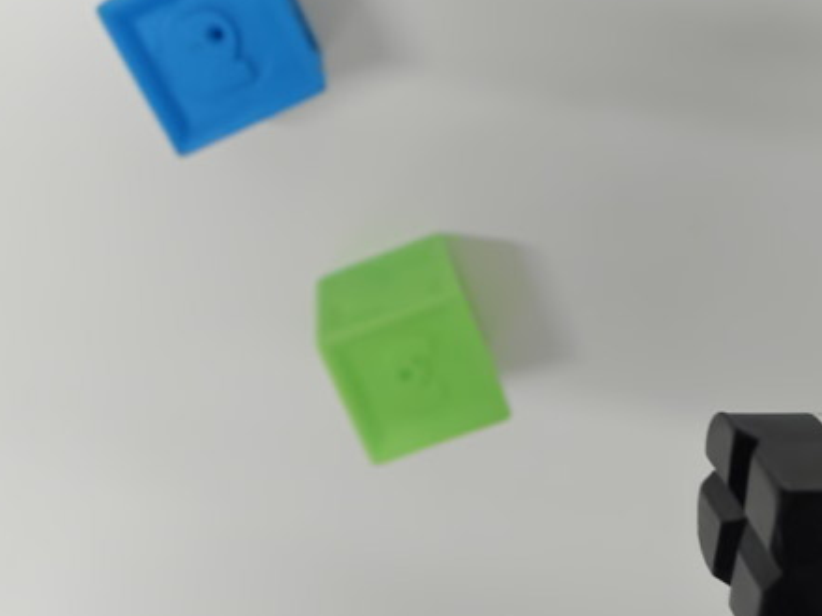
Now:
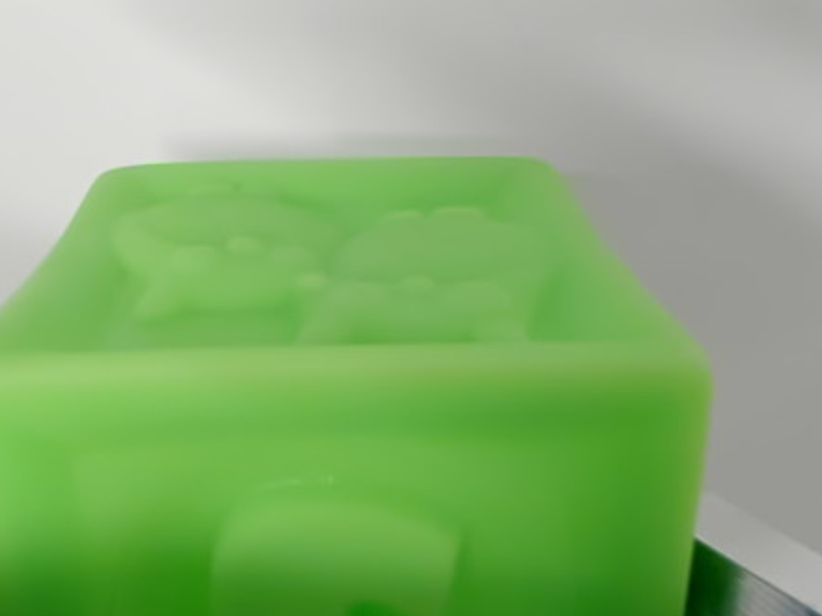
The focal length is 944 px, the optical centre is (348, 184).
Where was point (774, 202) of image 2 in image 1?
[540, 223]
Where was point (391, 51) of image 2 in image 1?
[390, 223]
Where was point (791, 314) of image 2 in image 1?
[564, 257]
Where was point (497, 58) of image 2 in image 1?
[426, 212]
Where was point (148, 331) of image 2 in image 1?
[353, 343]
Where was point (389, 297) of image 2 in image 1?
[406, 315]
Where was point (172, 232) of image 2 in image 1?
[348, 315]
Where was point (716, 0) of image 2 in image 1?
[489, 169]
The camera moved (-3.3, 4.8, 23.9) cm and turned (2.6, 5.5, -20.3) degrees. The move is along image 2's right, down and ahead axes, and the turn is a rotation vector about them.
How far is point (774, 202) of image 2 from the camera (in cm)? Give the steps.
In image 1: (540, 223)
Lens distortion: small
Without the rotation = (540, 223) rotated by (-2.6, -5.5, 20.3) degrees = (417, 312)
Disparity in x = 417 - 774 = -357 px
Pixels from centre = 417 - 348 = 69 px
Depth = (focal length * move right - pixels from centre * move ahead) / disparity = (944 * (-3.3) - 69 * 23.9) / (-357) = (-3115.2 - 1649.1) / (-357) = -4764.3 / (-357) = 13.3 cm
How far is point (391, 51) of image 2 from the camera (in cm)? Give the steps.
In image 1: (390, 223)
Lens distortion: small
Without the rotation = (390, 223) rotated by (-2.6, -5.5, 20.3) degrees = (277, 262)
Disparity in y = 262 - 51 = 211 px
Pixels from centre = 262 - 184 = 78 px
Depth = (focal length * move down - pixels from centre * move ahead) / disparity = (944 * 4.8 - 78 * 23.9) / 211 = (4531.2 - 1864.2) / 211 = 2667 / 211 = 12.6 cm
